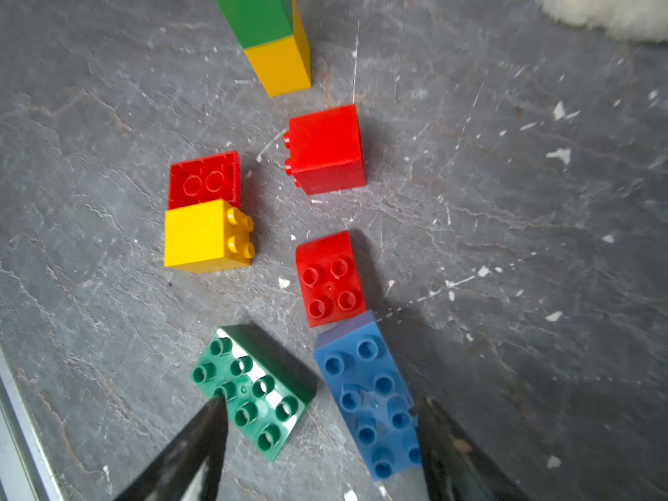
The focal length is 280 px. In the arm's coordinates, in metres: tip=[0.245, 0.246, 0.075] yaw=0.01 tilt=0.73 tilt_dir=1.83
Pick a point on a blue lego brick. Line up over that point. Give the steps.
Blue lego brick: at (361, 374)
Going straight down, the gripper lands at: (343, 390)
Offset right in the picture ≈ 0.008 m
Offset up in the picture ≈ 0.006 m
Picture right, in the arm's axes = (cos(yaw), sin(yaw)) = (cos(0.01), sin(0.01)) = (1.000, 0.010)
Picture up, in the arm's axes = (-sin(yaw), cos(yaw)) = (-0.010, 1.000)
Move = offset right × picture right + offset up × picture up = 0.008 × (1.000, 0.010) + 0.006 × (-0.010, 1.000) = (0.008, 0.006) m
Goal = tip + move = (0.245, 0.246) + (0.008, 0.006) = (0.253, 0.252) m
Distance to move = √(0.008² + 0.006²) = 0.010 m
Already lined up (within 0.02 m)? 0.010 < 0.02, so yes
